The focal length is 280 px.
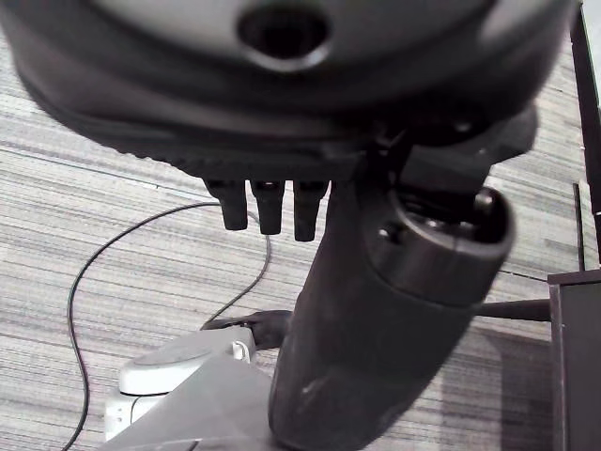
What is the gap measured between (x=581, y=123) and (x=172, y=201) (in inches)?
50.38

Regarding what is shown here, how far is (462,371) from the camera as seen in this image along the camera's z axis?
2.160ft

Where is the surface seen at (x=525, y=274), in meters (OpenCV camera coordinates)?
(0.592, 0.104, 0.750)

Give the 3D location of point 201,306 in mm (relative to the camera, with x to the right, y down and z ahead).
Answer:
(-211, 150, 596)

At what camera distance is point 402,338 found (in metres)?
0.067

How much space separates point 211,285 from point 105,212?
272 millimetres

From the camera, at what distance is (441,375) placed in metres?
0.647

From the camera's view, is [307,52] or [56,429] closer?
[307,52]

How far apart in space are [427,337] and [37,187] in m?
0.796

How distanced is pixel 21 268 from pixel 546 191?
4.288 ft

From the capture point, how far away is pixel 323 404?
0.310 ft

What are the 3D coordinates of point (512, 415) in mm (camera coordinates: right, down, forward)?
(491, 420, 658)

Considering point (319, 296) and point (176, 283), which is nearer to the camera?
point (319, 296)

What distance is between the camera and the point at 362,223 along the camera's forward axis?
0.201ft

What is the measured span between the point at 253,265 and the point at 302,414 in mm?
532

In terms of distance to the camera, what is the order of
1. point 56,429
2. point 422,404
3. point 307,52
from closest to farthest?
point 307,52
point 56,429
point 422,404

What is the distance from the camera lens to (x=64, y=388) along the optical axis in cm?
52.7

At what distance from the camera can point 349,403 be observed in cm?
8.9

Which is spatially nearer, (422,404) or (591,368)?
(591,368)

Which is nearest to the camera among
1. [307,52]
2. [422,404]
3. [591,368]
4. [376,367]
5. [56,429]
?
[307,52]

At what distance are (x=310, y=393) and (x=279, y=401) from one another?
29 millimetres

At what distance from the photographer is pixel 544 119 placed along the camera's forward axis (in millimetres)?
888

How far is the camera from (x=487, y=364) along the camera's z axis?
2.209 feet
